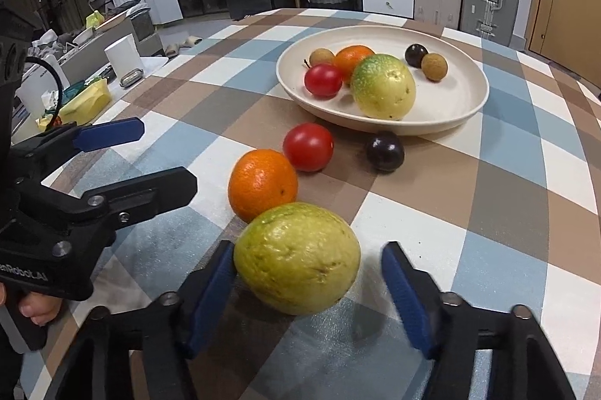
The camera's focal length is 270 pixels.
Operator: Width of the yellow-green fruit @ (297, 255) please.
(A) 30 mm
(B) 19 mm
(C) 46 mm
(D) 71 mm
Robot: C
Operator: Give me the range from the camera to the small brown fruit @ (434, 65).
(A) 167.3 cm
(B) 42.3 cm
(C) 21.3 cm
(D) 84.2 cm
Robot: C
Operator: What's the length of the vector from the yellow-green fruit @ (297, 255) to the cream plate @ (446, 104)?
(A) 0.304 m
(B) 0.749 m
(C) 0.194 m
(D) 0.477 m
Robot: C
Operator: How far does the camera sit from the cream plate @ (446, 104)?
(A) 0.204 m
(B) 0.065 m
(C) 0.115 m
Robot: A
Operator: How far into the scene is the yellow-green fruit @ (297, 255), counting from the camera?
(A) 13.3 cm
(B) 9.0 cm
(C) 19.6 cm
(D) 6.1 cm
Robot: B
